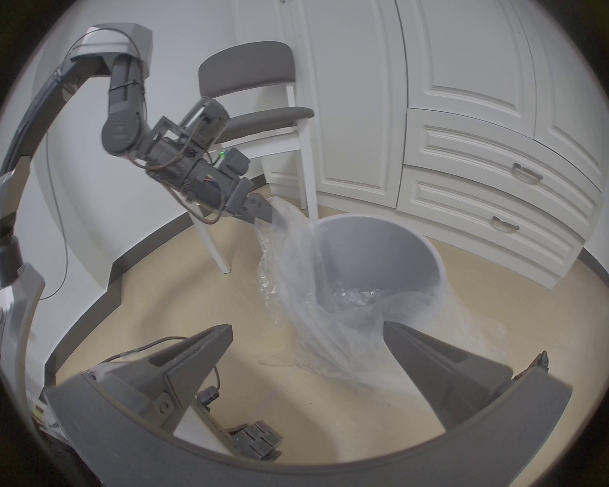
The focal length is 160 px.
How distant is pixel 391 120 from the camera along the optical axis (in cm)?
41.0

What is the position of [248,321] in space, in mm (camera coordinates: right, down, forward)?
(-149, 208, 406)

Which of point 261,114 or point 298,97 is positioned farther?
point 298,97

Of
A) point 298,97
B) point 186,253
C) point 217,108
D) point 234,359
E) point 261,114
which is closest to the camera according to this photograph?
point 217,108

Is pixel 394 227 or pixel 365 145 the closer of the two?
pixel 394 227

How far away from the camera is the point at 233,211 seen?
0.196 metres

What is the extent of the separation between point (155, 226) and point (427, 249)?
117.6 centimetres

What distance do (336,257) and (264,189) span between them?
1015 millimetres

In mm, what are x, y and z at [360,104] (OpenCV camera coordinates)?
(191, -473, 437)

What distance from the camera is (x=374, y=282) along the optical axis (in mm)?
351

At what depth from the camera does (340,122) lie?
1.711ft

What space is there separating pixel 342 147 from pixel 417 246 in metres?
0.519

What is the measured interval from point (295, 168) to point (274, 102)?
1.124ft

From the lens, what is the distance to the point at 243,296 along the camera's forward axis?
18.61 inches

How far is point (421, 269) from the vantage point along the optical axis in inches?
8.69

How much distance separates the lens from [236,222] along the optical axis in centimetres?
85.0

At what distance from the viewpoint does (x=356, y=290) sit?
15.24 inches

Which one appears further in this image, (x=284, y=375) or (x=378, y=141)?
(x=378, y=141)

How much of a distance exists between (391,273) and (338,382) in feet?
0.812

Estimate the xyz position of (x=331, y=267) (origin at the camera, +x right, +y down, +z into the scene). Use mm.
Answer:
(60, 52, 355)

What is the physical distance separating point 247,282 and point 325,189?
21.25 inches

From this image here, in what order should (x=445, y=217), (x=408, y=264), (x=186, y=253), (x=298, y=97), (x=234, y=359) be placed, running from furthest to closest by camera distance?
(x=186, y=253), (x=298, y=97), (x=445, y=217), (x=234, y=359), (x=408, y=264)

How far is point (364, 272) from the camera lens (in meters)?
0.354
